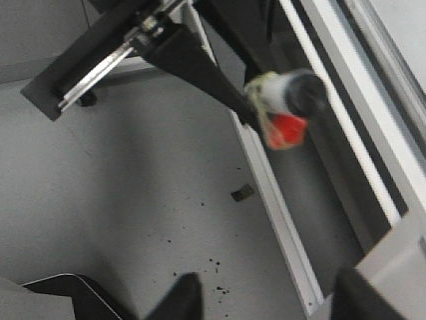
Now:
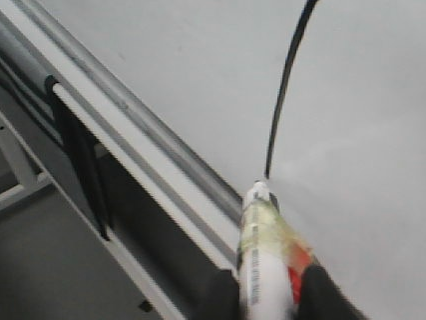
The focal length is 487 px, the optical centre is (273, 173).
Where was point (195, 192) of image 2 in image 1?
[380, 101]
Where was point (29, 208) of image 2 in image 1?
[166, 75]
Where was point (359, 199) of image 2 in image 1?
out of view
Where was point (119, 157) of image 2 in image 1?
[308, 51]
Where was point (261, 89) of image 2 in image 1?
out of view
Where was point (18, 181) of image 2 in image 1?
hidden
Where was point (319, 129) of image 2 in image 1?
out of view
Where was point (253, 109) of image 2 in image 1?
out of view
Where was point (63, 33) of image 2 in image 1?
out of view
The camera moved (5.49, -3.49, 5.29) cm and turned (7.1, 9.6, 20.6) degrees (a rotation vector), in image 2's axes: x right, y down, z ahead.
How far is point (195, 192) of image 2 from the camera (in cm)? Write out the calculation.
In image 1: (380, 101)
Lens distortion: small
Corrected for the turn = (380, 101) rotated by (-7.1, -9.6, -20.6) degrees = (277, 144)
Parallax in x = 277 - 195 = 82 px
Pixels from centre = 277 - 273 = 4 px
Depth = (focal length * move right - pixels from centre * move ahead) / parallax = (487 * 5.49 - 4 * 5.29) / 82 = (2673.63 - 21.16) / 82 = 2652.47 / 82 = 32.3 cm
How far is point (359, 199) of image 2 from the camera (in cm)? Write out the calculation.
In image 1: out of view, so can't triangulate
Estimated depth: about 18.3 cm
